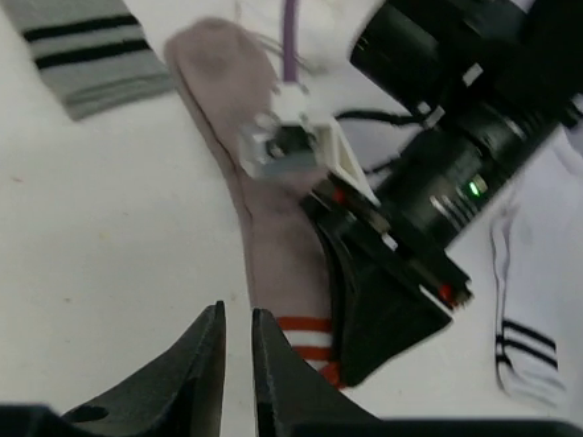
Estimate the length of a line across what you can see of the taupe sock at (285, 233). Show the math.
True size ≈ 26.1 cm
Opposite edges: (209, 19), (329, 356)
Apparent size = √((329 − 209)² + (356 − 19)²) = 358 px
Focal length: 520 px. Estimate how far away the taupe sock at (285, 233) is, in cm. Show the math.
Depth = focal length × true size / apparent size = 520 × 26.1 / 358 = 37.9 cm
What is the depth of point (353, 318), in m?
0.303
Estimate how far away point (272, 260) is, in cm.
36.0
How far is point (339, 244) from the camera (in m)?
0.278
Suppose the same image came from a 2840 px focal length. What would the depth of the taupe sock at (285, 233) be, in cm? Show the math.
Depth = focal length × true size / apparent size = 2840 × 26.1 / 358 = 207.1 cm
